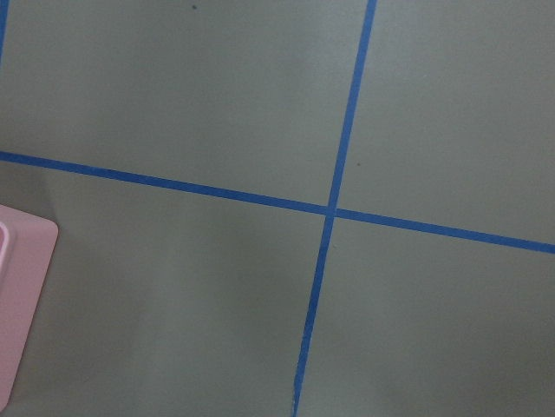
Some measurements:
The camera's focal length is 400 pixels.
sensor-to-spot at (232, 273) distance (millimeters):
450
3D dist the spot at (238, 298) to the spot at (232, 273) (millimeters):
29
the spot at (238, 298) depth from viewpoint (millimeters):
451
range to the spot at (137, 114) (millimeters):
444
the spot at (152, 37) depth (from camera) (millimeters):
441
camera depth of the spot at (10, 356) (millimeters):
420
distance the spot at (10, 356) to the spot at (152, 37) (millimeters):
374
